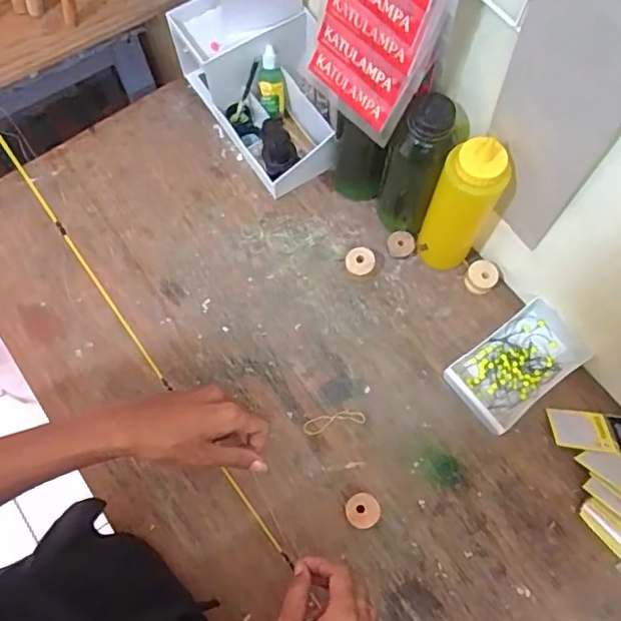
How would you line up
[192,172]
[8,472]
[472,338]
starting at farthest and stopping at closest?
1. [192,172]
2. [472,338]
3. [8,472]

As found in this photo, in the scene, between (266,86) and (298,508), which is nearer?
(298,508)

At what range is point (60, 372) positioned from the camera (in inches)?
25.01

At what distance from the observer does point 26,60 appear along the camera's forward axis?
26.53 inches

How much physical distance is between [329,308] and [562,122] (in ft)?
0.995

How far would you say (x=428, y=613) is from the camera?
55.4cm

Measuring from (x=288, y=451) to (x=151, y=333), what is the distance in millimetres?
201

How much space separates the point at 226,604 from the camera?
55.5 cm

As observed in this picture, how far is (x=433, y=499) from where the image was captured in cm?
58.7

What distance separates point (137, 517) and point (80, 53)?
538 millimetres

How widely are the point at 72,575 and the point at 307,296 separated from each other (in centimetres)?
35.8

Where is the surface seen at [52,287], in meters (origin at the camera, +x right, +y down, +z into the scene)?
(-0.297, -0.026, 0.672)

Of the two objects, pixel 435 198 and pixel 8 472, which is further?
pixel 435 198

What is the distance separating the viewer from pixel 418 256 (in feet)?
2.221

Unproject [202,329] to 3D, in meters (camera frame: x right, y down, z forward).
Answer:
(-0.121, 0.021, 0.654)

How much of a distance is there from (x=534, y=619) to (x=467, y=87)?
0.503 meters

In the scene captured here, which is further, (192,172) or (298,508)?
(192,172)

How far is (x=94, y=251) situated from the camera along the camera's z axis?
68.1 centimetres

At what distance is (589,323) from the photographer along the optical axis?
1.931ft

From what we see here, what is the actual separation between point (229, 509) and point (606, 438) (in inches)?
15.34

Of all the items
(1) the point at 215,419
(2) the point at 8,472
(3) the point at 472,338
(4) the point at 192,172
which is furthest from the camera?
(4) the point at 192,172

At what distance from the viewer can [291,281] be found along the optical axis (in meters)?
0.672

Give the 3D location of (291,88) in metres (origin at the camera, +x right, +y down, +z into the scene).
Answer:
(-0.024, -0.282, 0.742)
